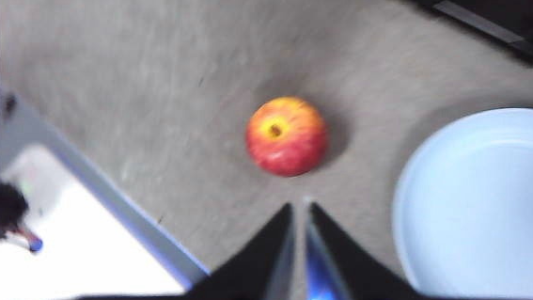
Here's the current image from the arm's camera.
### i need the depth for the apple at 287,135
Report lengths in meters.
The camera is 0.368 m from the apple at 287,135.

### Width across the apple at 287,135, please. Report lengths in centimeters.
Something like 7.4 cm.

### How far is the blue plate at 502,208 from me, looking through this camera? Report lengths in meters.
Close to 0.364 m.

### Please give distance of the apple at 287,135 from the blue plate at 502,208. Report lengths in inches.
It comes to 7.7 in.

